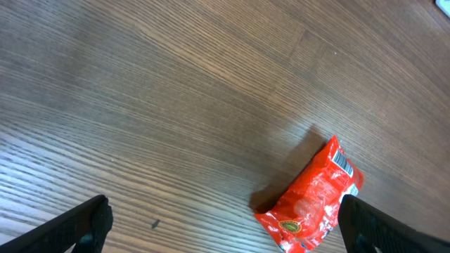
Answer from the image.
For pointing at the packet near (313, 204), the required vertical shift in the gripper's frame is down.
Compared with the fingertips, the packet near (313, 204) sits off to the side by 0.112 meters right.
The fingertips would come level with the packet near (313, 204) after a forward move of 0.148 meters.
